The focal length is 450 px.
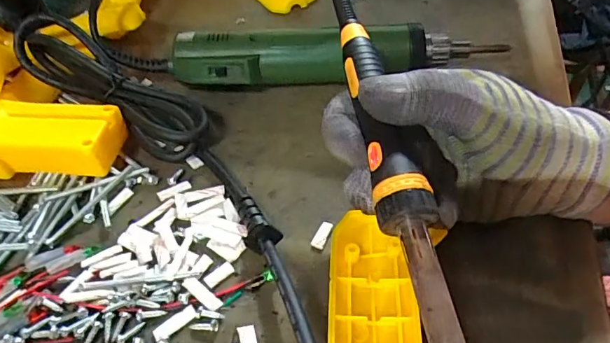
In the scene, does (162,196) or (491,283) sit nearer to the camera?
(491,283)

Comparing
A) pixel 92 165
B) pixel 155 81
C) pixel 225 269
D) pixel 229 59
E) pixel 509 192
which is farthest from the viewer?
pixel 155 81

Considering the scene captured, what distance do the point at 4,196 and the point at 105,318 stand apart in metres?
0.112

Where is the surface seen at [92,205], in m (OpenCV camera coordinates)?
(-0.127, 0.020, 0.276)

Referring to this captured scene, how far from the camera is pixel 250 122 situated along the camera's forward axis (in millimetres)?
324

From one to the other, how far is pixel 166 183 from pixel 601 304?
25.0cm

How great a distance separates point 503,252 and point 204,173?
7.27 inches

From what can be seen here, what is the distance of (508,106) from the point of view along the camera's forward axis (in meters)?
0.196

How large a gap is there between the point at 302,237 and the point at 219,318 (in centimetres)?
6.1

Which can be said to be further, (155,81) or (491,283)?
(155,81)

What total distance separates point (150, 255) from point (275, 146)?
106mm

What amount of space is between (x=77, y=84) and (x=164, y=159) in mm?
91

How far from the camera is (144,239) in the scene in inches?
10.23

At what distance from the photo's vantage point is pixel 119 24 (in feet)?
1.155

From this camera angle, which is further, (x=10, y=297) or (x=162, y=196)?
(x=162, y=196)

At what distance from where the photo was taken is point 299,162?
29.9 centimetres

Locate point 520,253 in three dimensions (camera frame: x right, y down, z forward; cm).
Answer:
(11.8, 4.5, 24.5)

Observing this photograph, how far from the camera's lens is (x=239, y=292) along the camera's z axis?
238 mm

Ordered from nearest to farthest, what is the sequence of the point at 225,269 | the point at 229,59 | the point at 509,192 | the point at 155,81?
the point at 509,192, the point at 225,269, the point at 229,59, the point at 155,81

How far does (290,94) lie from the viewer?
34.3 centimetres

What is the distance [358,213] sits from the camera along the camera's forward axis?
21.9 centimetres

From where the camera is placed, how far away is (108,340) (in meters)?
0.226

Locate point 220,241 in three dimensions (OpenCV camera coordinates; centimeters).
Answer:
(-4.7, 3.9, 25.6)
